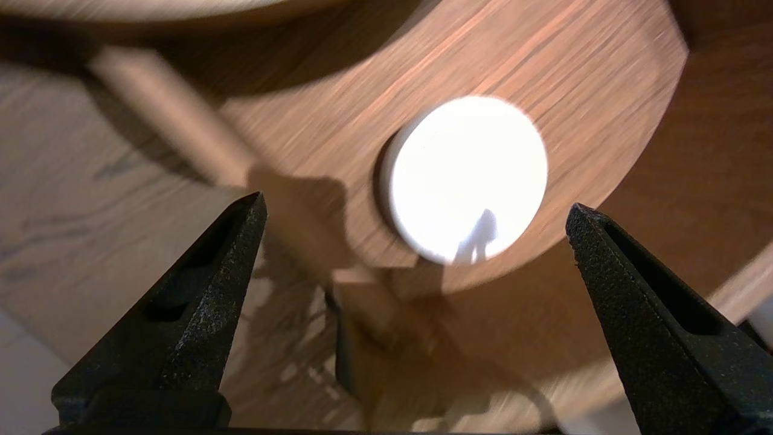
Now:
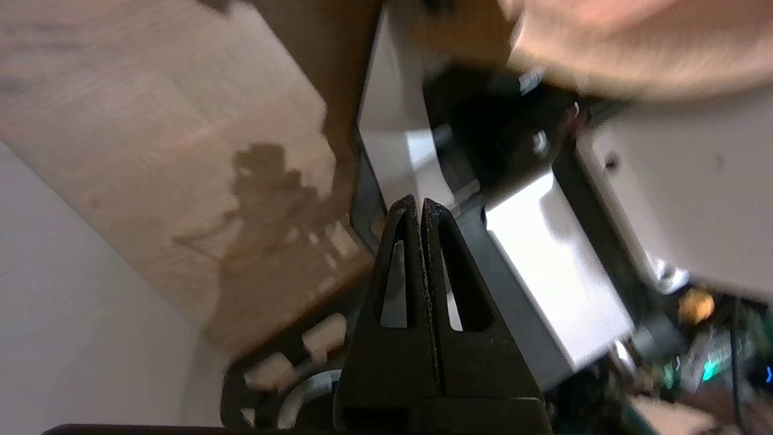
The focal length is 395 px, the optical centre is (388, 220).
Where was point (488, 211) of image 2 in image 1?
out of view
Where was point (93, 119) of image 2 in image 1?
[99, 287]
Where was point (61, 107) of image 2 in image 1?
[70, 281]
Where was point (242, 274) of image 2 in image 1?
[245, 417]
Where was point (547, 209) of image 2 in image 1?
out of view
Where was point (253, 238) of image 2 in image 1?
[254, 380]
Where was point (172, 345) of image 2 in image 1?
out of view
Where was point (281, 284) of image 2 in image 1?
[284, 423]
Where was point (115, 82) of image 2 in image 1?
[118, 253]
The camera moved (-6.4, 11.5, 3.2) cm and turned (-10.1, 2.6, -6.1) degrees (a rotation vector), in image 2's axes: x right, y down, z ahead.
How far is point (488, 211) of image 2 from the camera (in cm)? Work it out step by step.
In image 1: out of view, so can't triangulate
Estimated depth ≈ 25.2 cm
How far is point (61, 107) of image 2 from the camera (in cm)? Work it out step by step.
In image 1: (70, 281)
Lens distortion: small
With the camera's turn undone = (70, 281) rotated by (10.1, -2.6, 6.1) degrees = (40, 176)
Parallax in y = 176 - 107 = 69 px
Pixels from centre = 176 - 220 = -44 px
Depth = (focal length * move down - pixels from centre * move ahead) / parallax = (395 * 11.5 - (-44) * 3.2) / 69 = (4542.5 - (-140.8)) / 69 = 4683.3 / 69 = 67.9 cm
